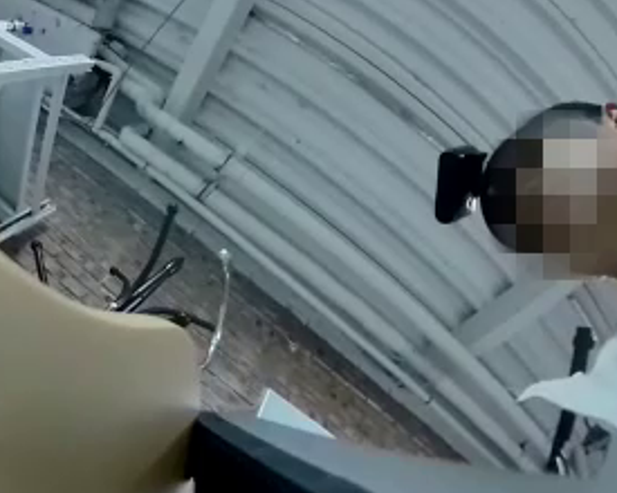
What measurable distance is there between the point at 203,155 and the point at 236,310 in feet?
2.226

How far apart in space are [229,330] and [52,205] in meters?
0.874

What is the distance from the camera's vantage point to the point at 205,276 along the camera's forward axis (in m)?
1.448

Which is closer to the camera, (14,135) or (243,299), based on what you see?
(14,135)

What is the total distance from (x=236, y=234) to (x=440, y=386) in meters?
1.222

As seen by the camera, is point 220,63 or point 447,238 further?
point 447,238

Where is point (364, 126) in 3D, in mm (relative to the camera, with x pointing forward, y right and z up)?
(1614, 275, 539)

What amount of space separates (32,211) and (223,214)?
788mm

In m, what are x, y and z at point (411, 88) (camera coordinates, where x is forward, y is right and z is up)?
(1.495, 0.476, 0.660)

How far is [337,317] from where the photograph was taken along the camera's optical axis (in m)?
1.595

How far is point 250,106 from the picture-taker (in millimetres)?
1629

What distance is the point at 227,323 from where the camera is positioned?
4.452 feet

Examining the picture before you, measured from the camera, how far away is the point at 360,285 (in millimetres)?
1754

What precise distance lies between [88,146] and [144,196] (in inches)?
17.37

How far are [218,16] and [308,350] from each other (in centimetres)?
152.6

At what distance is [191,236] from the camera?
157.1 cm

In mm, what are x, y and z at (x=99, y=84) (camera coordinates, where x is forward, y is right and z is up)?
(1524, -1074, 944)

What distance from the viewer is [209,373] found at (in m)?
1.145

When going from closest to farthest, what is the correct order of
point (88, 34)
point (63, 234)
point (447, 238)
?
point (63, 234) → point (88, 34) → point (447, 238)

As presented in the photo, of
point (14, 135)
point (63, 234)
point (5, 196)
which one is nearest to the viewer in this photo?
point (14, 135)

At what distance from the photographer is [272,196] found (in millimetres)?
1393

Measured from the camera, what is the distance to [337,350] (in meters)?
1.753

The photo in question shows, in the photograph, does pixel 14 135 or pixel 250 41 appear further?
pixel 250 41
